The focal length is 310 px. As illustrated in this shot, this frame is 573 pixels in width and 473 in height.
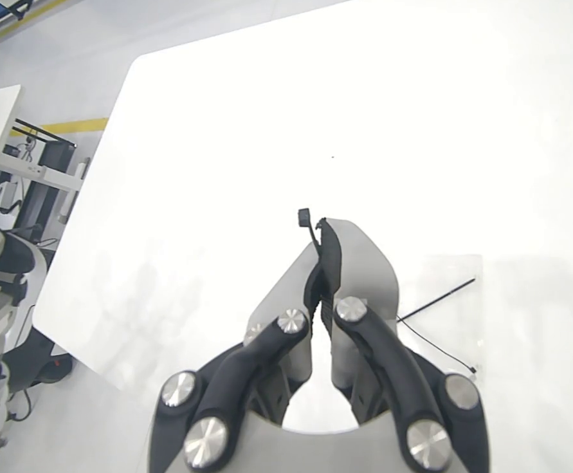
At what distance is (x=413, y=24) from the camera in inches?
12.42

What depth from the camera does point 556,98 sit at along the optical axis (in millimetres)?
219

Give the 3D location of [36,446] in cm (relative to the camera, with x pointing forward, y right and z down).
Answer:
(183.6, -142.7, 121.9)

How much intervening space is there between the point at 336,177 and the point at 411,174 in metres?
0.083

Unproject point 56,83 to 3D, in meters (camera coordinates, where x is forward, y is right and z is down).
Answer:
(2.689, -1.849, -1.252)

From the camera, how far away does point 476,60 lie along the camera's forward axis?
0.869 feet

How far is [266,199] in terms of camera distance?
14.72 inches

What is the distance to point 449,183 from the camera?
254mm

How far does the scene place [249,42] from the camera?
1.554 feet

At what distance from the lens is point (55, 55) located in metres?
2.803

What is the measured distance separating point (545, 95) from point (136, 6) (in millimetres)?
2771

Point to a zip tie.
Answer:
[304, 217]

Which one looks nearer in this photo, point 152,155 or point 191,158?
point 191,158

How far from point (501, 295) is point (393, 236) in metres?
0.104

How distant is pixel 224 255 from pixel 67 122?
2707 millimetres

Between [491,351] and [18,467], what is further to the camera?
[18,467]

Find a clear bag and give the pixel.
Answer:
(457, 280)

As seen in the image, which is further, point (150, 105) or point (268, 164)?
point (150, 105)

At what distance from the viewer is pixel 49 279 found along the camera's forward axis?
628mm
